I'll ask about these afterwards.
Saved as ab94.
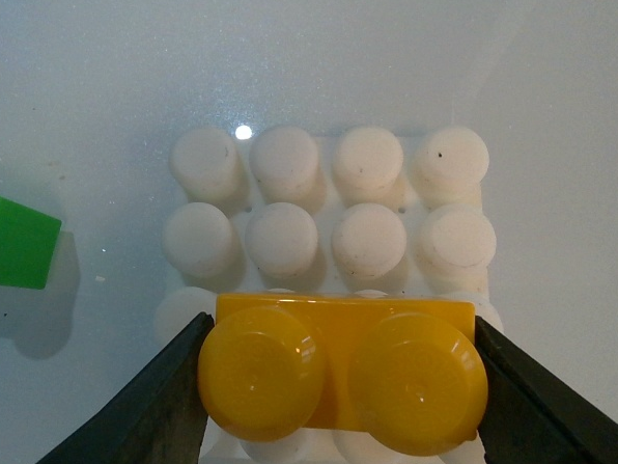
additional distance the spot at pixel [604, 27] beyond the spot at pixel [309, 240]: 5 centimetres.
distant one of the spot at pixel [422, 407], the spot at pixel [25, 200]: The spot at pixel [25, 200].
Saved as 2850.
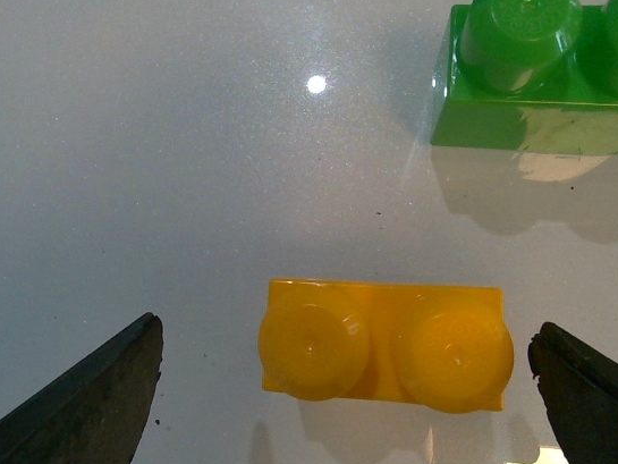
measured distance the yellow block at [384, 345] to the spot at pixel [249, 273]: 7 centimetres.
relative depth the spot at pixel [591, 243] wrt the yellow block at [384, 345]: 4 centimetres.
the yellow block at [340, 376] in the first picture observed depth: 9 centimetres.
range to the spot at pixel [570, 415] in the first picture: 7 centimetres.
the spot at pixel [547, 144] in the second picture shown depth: 15 centimetres.
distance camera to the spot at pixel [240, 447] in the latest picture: 16 centimetres.
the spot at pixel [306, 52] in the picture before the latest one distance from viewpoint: 20 centimetres.
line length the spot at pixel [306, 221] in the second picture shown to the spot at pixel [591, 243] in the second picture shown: 10 centimetres.
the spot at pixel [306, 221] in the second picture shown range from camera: 17 centimetres.
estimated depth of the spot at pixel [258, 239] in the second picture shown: 17 centimetres.
